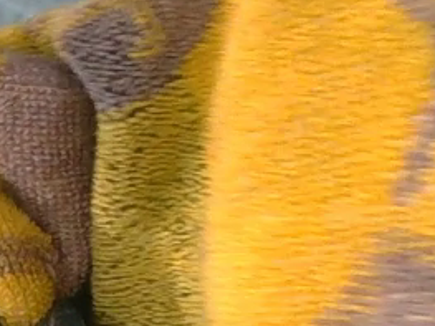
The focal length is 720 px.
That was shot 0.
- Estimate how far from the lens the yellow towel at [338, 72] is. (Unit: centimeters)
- About 9.6 centimeters.
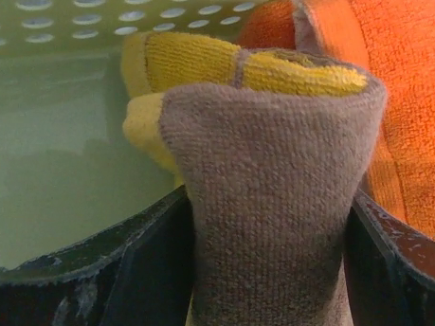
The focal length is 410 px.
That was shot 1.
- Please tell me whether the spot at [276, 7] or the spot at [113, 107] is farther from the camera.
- The spot at [113, 107].
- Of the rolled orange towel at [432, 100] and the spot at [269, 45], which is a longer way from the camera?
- The spot at [269, 45].
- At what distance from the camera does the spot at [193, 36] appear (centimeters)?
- About 12.1 centimeters.
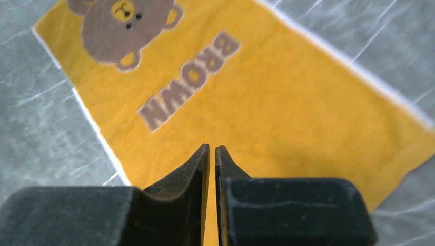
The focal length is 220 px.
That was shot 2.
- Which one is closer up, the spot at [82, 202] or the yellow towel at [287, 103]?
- The spot at [82, 202].
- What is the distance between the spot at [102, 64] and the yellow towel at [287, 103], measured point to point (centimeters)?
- About 24.8 centimeters.
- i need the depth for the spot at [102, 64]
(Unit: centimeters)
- About 30.0 centimeters.
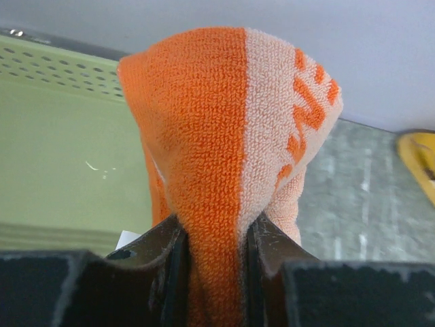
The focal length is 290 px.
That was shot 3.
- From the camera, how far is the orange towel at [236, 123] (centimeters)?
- About 9.9 centimeters.
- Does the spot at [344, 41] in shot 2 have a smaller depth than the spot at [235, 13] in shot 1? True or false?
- False.
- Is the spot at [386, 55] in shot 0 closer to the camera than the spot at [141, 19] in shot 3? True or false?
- True.
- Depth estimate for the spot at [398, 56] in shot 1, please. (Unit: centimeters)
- About 12.7 centimeters.
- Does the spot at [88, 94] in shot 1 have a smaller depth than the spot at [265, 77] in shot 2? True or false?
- True.
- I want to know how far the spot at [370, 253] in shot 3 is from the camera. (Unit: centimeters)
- About 37.9 centimeters.
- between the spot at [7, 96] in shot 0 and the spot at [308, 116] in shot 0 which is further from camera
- The spot at [7, 96] in shot 0.
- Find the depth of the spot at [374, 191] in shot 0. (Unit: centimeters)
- About 9.3 centimeters.
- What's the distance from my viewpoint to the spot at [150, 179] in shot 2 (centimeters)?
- About 23.9 centimeters.
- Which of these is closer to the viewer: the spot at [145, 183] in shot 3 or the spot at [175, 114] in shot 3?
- The spot at [175, 114] in shot 3.
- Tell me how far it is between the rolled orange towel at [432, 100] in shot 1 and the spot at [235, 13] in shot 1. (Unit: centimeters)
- About 7.7 centimeters.
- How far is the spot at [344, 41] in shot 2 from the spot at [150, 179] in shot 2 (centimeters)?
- About 24.8 centimeters.
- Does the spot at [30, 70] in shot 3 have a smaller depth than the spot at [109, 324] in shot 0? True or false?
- False.
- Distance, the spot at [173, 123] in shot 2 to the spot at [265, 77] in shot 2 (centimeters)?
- About 11.2 centimeters.
